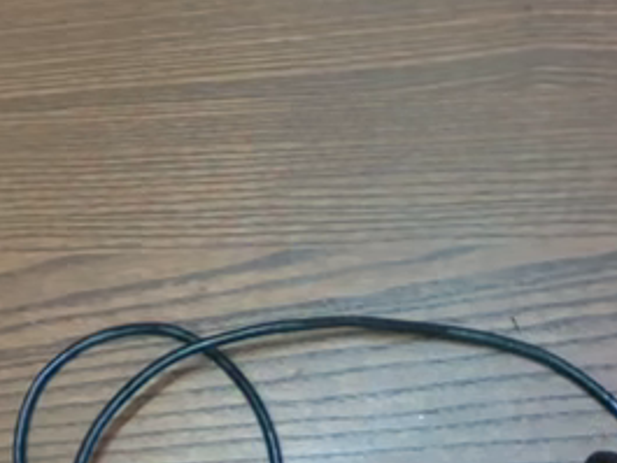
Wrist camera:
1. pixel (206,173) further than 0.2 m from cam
Yes
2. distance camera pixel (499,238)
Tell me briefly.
Looks like 0.339 m.
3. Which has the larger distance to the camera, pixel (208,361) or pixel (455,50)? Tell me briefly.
Probably pixel (455,50).
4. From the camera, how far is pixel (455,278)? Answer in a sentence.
I'd estimate 0.333 m.
